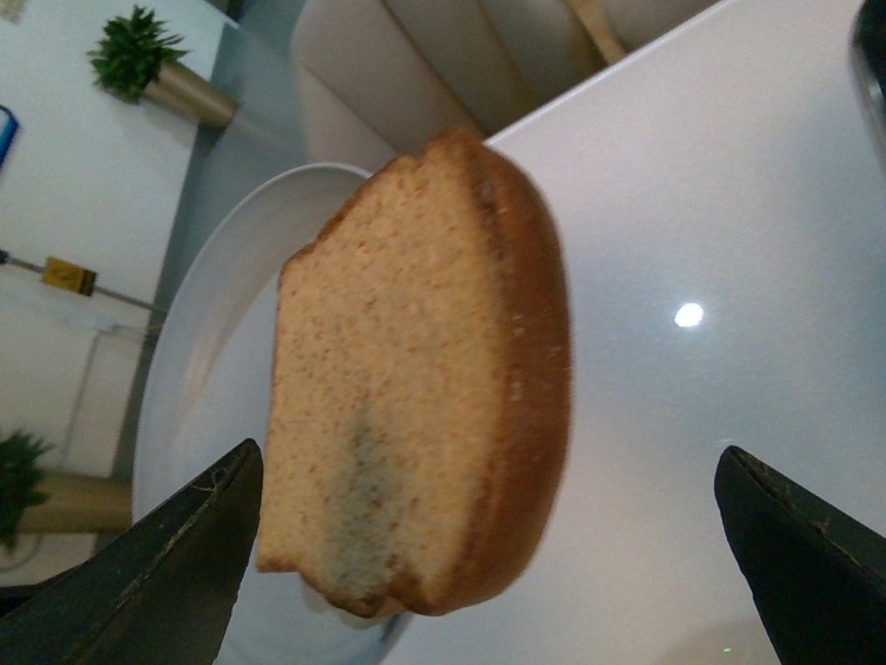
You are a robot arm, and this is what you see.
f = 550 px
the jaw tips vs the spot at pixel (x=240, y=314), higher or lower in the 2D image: lower
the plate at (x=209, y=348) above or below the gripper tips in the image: above
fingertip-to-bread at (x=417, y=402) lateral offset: left 1.4 cm
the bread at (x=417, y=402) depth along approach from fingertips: 2.4 cm
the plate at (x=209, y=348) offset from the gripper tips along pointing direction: 16.8 cm
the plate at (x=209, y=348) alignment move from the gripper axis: left 12.9 cm, then down 7.7 cm
